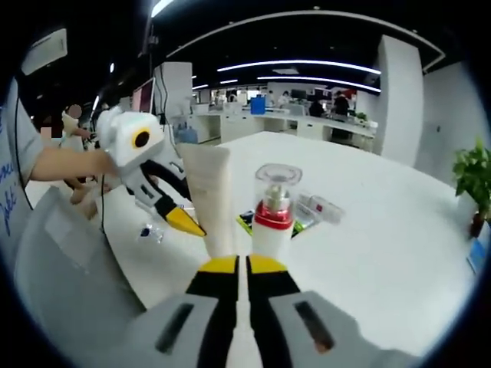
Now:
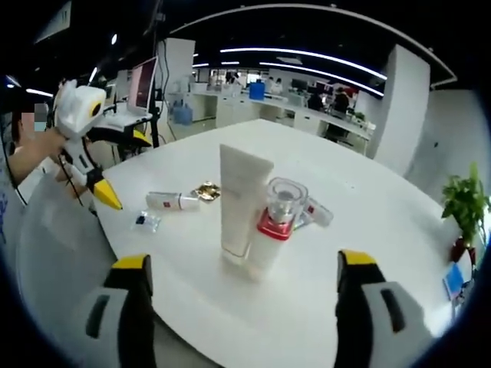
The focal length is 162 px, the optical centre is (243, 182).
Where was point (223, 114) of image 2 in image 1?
[227, 132]
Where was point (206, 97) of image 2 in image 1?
[209, 118]
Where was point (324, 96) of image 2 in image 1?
[324, 102]
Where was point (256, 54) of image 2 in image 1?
[253, 70]
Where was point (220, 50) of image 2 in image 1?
[217, 70]
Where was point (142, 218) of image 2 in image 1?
[147, 230]
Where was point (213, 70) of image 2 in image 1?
[213, 91]
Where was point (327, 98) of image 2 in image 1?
[328, 104]
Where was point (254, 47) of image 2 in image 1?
[249, 62]
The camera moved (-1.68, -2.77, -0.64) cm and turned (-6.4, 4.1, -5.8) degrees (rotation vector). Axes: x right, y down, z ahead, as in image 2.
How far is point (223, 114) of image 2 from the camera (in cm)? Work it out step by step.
Same point in image 1: (227, 132)
Lens distortion: too large to triangulate
Depth ≈ 287.8 cm
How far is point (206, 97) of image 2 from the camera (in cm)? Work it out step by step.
Same point in image 1: (209, 118)
Lens distortion: too large to triangulate
Depth ≈ 344.5 cm
